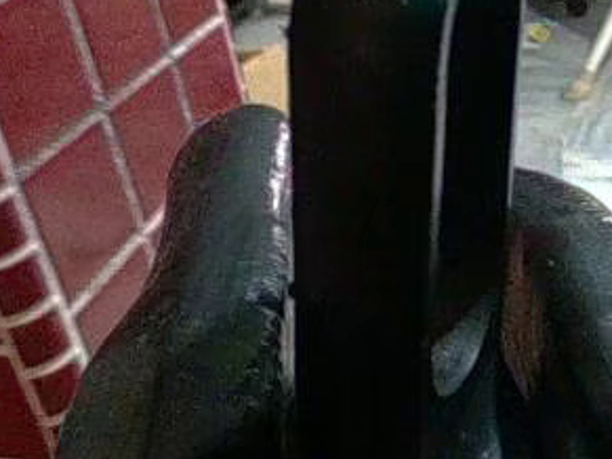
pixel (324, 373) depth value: 0.065 m
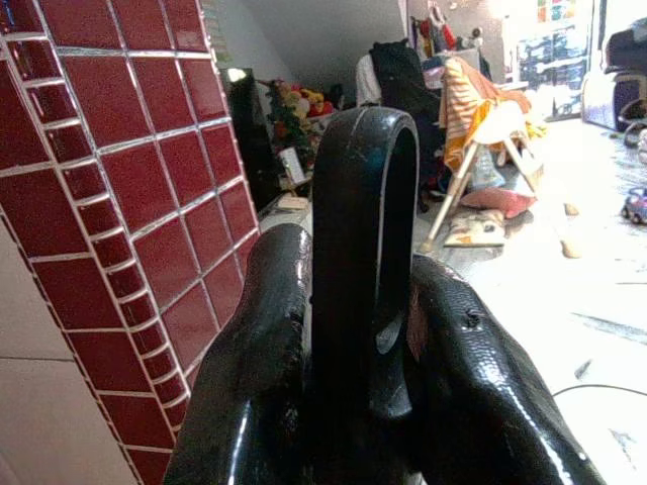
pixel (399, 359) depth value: 0.069 m
